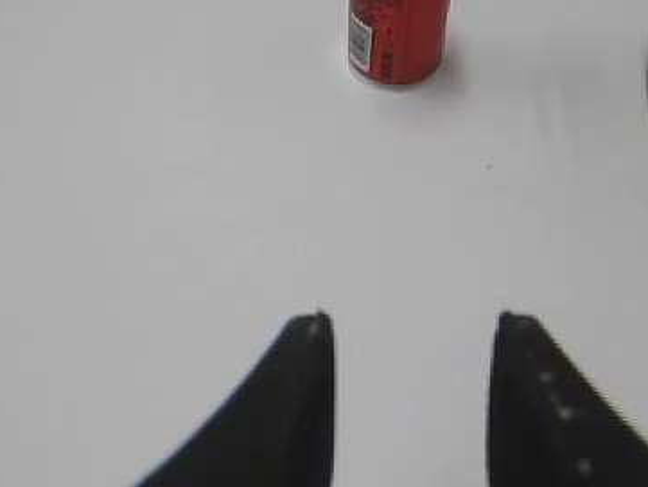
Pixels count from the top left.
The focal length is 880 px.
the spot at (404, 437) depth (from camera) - 378 mm.
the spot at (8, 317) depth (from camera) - 419 mm.
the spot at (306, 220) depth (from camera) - 449 mm.
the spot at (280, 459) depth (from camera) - 85 mm.
